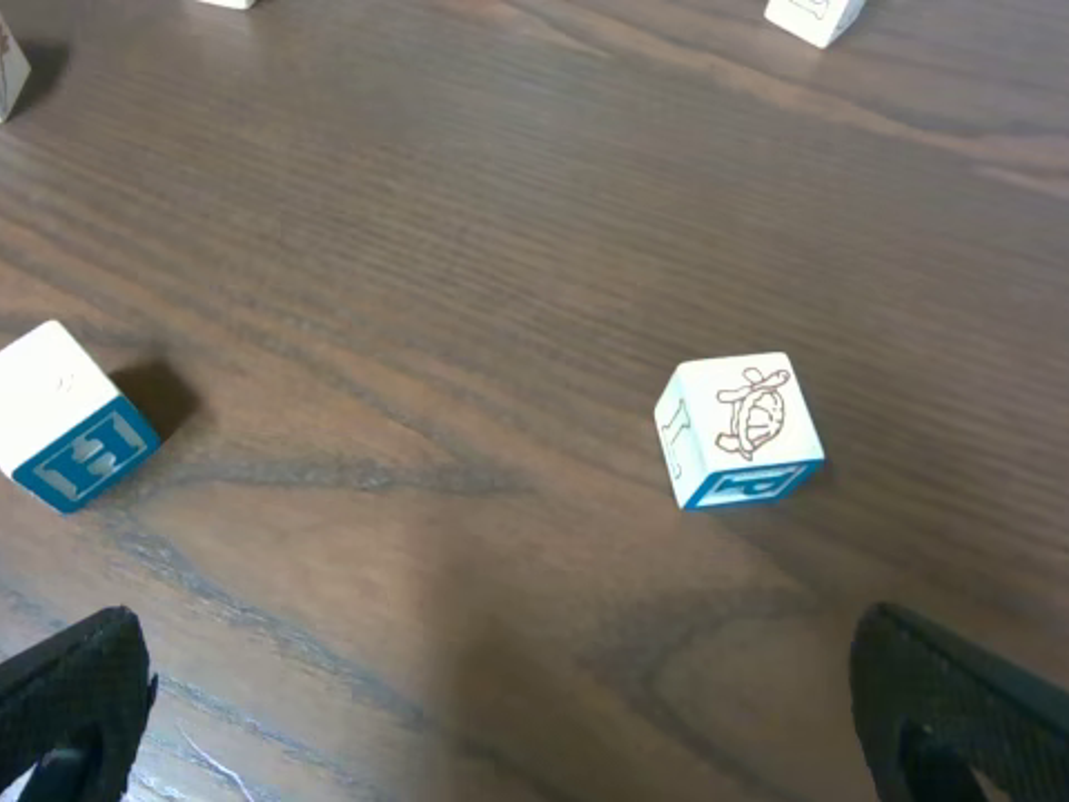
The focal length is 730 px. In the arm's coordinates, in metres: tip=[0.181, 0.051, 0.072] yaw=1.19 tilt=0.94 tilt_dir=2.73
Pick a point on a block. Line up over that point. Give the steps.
Block: pixel (65, 435)
Going straight down, the gripper lands at: (473, 725)
Offset right in the image ≈ -0.096 m
Offset up in the image ≈ 0.057 m
Image right, in the arm's axes = (cos(yaw), sin(yaw)) = (cos(1.19), sin(1.19)) = (0.372, 0.928)
Image up, in the arm's axes = (-sin(yaw), cos(yaw)) = (-0.928, 0.372)
Move = offset right × image right + offset up × image up = -0.096 × (0.372, 0.928) + 0.057 × (-0.928, 0.372) = (-0.089, -0.068) m
New position = tip + move = (0.181, 0.051) + (-0.089, -0.068) = (0.092, -0.017) m
Length of the move = √((-0.089)² + (-0.068)²) = 0.112 m
Lined up to begin with (within 0.02 m)? 0.112 ≥ 0.02, so no
